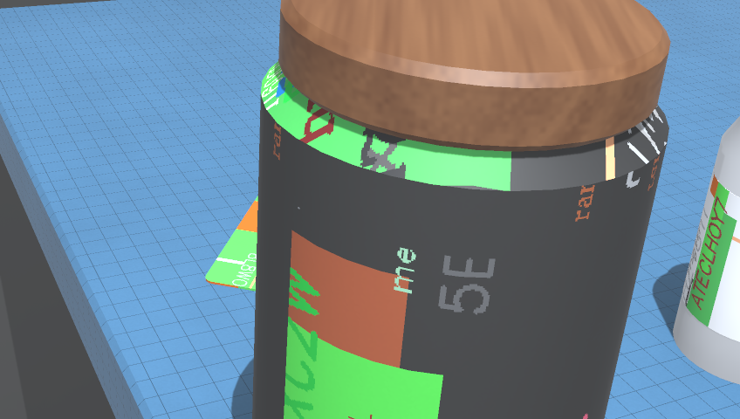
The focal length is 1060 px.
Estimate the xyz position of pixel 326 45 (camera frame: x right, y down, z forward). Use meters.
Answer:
(-0.008, -0.029, 0.190)

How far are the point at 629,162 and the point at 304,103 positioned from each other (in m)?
0.062

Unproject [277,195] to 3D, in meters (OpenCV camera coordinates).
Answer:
(-0.018, -0.003, 0.210)

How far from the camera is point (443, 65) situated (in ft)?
0.594

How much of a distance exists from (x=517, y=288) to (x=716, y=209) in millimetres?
146

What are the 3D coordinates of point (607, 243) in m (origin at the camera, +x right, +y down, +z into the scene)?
(0.045, 0.007, 0.201)

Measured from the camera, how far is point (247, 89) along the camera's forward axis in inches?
20.17

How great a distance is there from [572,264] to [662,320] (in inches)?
6.87

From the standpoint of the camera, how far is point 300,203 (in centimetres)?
20.3

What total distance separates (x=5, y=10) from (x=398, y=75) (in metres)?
0.465

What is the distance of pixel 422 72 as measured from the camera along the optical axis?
18.1 centimetres

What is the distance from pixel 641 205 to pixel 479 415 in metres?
0.052

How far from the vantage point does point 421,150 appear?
0.615ft

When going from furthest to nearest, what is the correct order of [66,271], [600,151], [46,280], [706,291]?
1. [46,280]
2. [66,271]
3. [706,291]
4. [600,151]

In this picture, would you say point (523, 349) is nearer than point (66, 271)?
Yes

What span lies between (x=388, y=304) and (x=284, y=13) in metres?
0.060

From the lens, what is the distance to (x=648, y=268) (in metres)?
0.389

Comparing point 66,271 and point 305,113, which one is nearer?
point 305,113

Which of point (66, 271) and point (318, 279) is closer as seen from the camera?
point (318, 279)

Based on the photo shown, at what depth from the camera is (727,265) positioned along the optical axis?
318 mm

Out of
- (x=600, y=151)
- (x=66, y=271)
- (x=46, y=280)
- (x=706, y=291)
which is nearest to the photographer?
(x=600, y=151)

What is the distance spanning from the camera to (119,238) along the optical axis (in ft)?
1.246

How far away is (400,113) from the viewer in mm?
185
